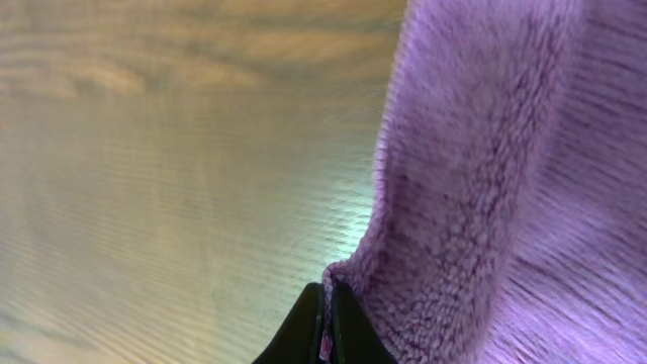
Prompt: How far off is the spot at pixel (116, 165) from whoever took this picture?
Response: Maybe 0.184 m.

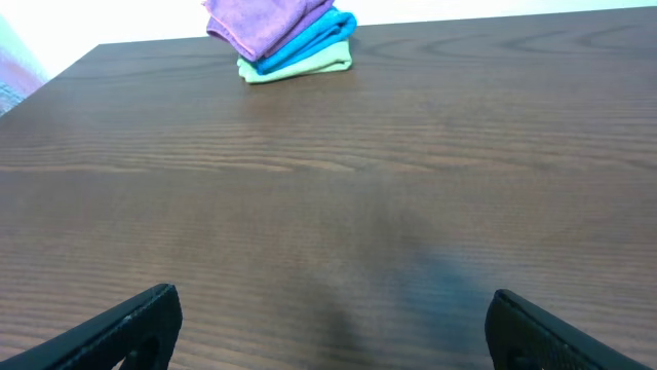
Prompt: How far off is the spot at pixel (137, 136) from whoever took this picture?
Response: Maybe 0.404 m.

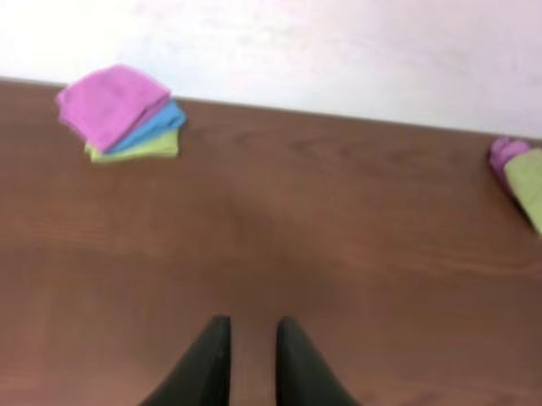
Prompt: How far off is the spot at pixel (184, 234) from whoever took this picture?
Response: Maybe 0.560 m.

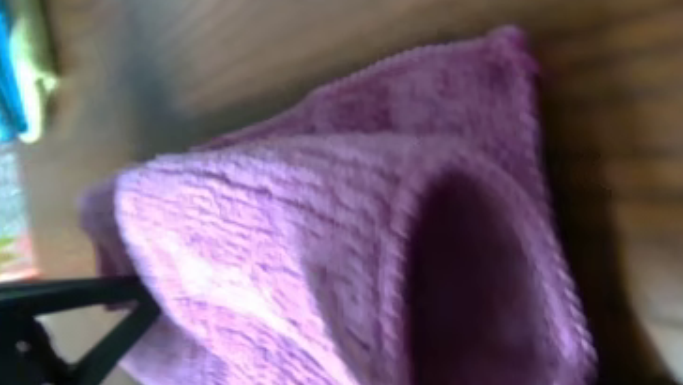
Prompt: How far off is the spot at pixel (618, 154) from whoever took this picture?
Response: Maybe 0.087 m.

